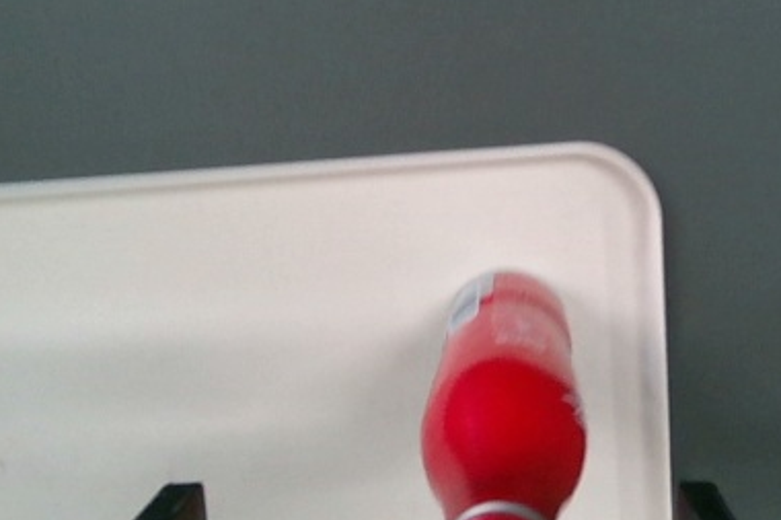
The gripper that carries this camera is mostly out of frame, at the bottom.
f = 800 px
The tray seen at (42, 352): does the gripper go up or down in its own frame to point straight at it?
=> down
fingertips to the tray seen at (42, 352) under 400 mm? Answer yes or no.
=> yes
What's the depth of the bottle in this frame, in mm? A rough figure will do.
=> 213 mm
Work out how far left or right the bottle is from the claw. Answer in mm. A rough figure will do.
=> right by 15 mm
